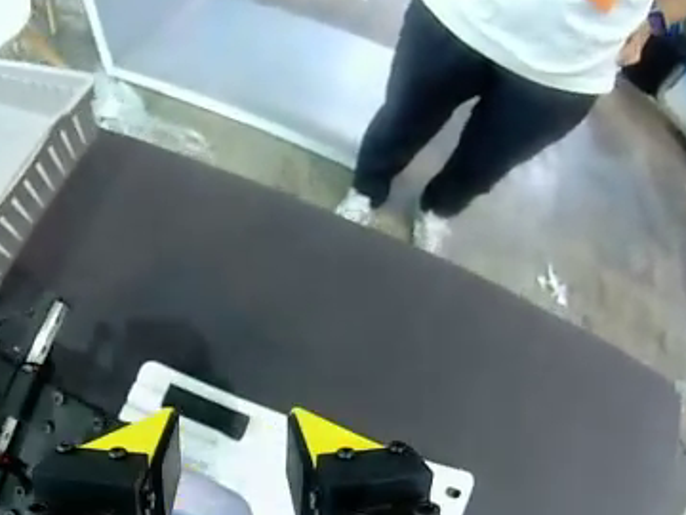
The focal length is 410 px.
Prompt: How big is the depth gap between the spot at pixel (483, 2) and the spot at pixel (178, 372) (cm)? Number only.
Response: 14.2

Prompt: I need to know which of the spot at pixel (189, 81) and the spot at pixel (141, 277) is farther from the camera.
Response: spot at pixel (189, 81)

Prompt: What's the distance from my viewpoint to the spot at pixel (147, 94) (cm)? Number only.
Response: 126.9

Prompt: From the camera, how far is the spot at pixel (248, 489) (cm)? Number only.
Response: 25.7

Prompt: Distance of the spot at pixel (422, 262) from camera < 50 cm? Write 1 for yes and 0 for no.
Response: 1

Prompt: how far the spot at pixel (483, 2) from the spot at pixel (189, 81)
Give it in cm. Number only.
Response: 111.1

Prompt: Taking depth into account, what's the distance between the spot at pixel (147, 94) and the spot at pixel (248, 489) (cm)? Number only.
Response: 142.5

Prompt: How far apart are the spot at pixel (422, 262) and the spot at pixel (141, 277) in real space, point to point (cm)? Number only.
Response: 24.6

